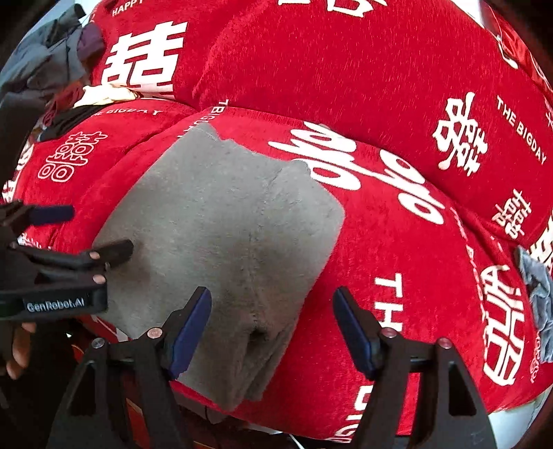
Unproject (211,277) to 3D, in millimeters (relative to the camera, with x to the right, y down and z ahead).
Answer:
(-46, 32, 158)

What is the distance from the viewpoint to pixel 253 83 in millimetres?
383

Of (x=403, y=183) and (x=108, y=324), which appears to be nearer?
(x=108, y=324)

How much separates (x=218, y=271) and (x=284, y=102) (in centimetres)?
40.8

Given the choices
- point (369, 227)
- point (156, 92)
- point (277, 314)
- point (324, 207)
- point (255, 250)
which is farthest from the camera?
point (156, 92)

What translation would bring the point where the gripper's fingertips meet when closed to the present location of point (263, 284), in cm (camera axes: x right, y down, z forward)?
(-0.8, 0.0, 2.8)

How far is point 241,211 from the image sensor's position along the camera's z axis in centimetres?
19.7

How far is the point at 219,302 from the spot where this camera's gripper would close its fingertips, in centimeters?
4.4

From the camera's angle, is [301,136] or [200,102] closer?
[301,136]

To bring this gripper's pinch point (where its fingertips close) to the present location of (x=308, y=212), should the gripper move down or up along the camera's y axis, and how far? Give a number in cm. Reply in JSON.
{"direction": "up", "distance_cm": 5.9}

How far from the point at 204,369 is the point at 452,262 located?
0.372 meters

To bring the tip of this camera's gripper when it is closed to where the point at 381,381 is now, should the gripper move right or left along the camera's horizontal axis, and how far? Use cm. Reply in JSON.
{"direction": "right", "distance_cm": 3.5}

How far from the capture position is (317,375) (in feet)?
0.552

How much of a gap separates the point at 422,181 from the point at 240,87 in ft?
1.572

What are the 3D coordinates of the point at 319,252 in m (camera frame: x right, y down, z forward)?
(0.041, 0.015, 0.180)

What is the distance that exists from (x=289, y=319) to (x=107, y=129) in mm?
565

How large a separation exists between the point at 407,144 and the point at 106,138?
67.6cm

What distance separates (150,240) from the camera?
0.166m

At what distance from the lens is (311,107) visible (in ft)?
1.287

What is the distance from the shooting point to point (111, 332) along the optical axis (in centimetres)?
18.3

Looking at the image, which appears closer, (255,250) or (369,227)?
(255,250)

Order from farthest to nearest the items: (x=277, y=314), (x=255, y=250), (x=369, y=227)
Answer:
(x=369, y=227) → (x=255, y=250) → (x=277, y=314)

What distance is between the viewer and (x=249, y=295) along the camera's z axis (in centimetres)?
14.9

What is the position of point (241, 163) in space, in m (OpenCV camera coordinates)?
(-0.037, -0.088, 0.248)

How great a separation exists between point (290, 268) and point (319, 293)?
0.062 m

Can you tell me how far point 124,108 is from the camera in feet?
1.405

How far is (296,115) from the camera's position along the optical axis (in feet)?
1.389
